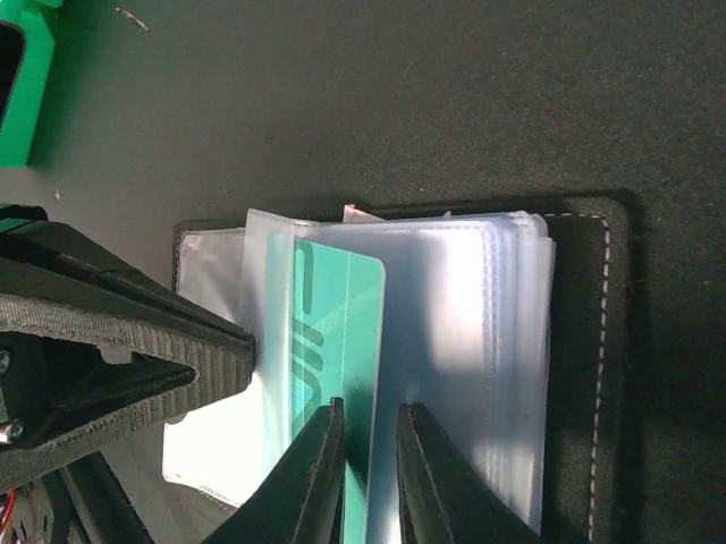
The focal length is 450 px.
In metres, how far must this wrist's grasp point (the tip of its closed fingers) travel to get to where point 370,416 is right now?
0.002

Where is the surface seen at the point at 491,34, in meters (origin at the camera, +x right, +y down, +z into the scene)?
(0.029, -0.051, 0.094)

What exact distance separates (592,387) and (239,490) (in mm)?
116

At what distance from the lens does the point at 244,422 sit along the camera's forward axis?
0.141m

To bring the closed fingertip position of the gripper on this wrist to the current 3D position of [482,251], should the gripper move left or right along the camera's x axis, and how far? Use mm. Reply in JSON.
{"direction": "right", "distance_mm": 21}

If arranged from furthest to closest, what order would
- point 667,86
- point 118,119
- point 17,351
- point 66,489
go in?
point 66,489 → point 118,119 → point 17,351 → point 667,86

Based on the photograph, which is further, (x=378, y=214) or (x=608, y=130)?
(x=378, y=214)

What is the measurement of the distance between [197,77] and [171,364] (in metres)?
0.111

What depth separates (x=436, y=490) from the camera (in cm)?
6.2

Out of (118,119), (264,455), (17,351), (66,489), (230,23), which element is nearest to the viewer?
(17,351)

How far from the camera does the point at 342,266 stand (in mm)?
101

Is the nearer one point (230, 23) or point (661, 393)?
point (661, 393)

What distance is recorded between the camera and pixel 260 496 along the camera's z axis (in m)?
0.060

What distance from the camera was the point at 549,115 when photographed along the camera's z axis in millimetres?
87

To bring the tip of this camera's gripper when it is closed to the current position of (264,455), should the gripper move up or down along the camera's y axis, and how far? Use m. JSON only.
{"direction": "down", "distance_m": 0.022}

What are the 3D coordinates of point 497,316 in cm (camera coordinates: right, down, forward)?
(2.6, 0.8, 8.4)

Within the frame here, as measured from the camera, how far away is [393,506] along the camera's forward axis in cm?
9.7

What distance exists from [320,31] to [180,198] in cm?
9.0

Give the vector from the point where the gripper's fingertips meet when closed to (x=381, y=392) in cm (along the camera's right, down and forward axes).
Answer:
(0.3, -0.6, 0.5)

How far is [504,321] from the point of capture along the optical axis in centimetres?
8.3

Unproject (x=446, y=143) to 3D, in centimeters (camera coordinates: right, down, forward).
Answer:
(2.0, -3.0, 10.2)

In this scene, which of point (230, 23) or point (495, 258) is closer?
point (495, 258)

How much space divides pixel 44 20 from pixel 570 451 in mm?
343

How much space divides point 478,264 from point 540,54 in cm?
4.4

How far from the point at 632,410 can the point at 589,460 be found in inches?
0.51

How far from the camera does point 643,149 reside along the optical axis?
0.077 metres

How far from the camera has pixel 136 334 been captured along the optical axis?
10.9 cm
